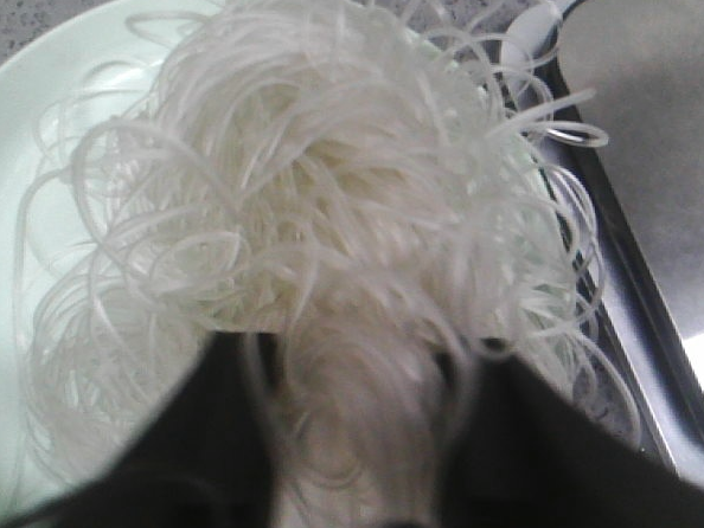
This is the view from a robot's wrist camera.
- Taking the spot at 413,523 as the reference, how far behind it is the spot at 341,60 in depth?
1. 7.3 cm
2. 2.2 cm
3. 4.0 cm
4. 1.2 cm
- 3
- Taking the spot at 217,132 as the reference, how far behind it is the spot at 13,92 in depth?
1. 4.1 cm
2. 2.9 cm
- 2
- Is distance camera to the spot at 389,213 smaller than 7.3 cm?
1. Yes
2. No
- 2
